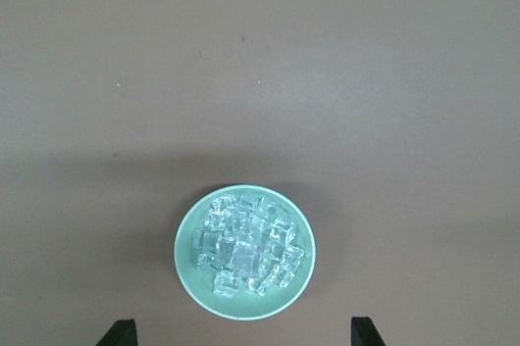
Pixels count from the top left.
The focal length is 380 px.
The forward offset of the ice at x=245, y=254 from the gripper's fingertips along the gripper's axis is 9 inches.
